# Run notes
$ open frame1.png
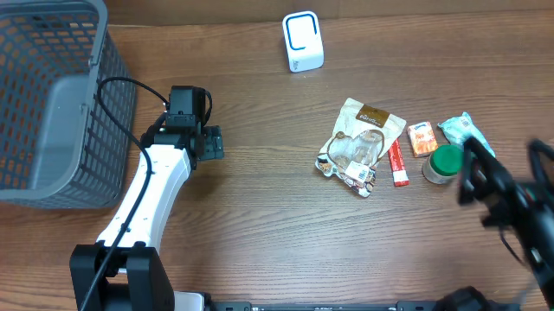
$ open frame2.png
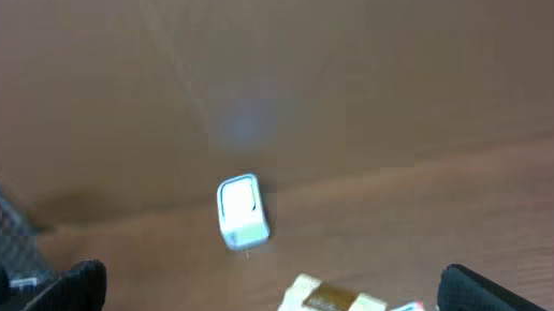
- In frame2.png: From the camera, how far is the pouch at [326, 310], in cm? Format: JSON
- {"value_cm": 52.9}
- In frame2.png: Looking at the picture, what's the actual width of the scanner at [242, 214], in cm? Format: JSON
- {"value_cm": 9.5}
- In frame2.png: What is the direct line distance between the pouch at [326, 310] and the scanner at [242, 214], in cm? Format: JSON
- {"value_cm": 25.0}
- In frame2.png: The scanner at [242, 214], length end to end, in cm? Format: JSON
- {"value_cm": 15.2}
